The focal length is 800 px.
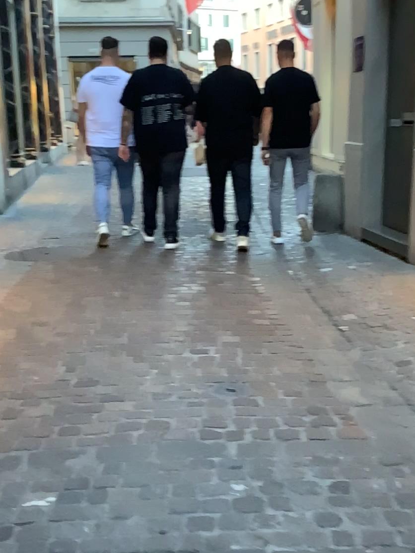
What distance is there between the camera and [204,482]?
8.80 ft

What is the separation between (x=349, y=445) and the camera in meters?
2.97

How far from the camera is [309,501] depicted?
2.54 metres

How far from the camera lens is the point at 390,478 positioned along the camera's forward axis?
2682mm

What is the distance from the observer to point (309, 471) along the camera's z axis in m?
2.76

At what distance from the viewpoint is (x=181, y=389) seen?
3.60 metres

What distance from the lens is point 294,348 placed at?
4.16 m

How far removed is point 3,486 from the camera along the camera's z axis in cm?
269

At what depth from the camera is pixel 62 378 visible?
3768 mm
